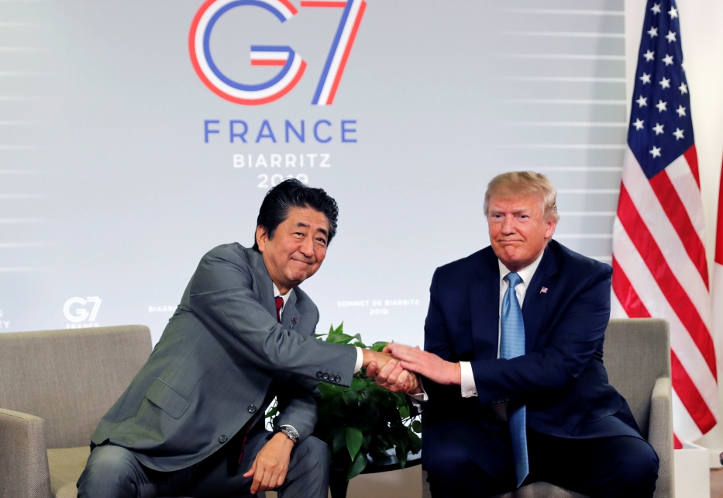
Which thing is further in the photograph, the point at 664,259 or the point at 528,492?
the point at 664,259

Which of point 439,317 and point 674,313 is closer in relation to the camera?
point 439,317

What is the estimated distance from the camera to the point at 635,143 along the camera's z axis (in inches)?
161

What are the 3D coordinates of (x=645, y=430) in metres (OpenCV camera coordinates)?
(1.09, 0.70, 2.94)

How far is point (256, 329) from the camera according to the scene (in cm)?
228

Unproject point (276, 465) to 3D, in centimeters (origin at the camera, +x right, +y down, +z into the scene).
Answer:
(-25, 64, 225)

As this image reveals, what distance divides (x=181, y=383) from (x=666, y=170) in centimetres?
292

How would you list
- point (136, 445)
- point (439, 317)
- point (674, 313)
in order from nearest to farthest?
point (136, 445), point (439, 317), point (674, 313)

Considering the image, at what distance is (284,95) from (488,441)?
7.54ft

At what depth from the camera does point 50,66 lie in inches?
153

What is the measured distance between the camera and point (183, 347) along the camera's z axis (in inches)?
92.8

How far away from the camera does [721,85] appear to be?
4.36m

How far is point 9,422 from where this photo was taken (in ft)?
7.32

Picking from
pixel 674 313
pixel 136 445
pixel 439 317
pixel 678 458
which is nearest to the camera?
pixel 136 445

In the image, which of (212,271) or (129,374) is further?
(129,374)

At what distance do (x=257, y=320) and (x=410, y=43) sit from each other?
7.77 feet

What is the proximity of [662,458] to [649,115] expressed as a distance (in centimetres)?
220

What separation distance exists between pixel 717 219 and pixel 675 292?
452 mm

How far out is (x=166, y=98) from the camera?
3978 mm

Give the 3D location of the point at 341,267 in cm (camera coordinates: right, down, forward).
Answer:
(-11, 10, 415)

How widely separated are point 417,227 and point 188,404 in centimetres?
218

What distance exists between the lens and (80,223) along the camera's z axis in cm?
392

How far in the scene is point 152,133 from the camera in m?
3.97
